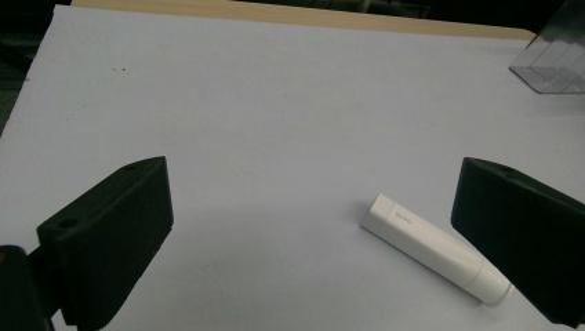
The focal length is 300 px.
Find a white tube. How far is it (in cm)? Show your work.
Position in the image: (435, 247)
Edge pixels: (428, 267), (449, 233)
Size in pixels = √((449 - 428)² + (267 - 233)²) = 40 px
True size ≈ 2.5 cm
Distance = focal length · true size / size in pixels = 300 · 2.5 / 40 = 18.8 cm
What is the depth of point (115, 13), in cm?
31.0
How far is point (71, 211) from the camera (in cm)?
6.1
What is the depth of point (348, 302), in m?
0.171
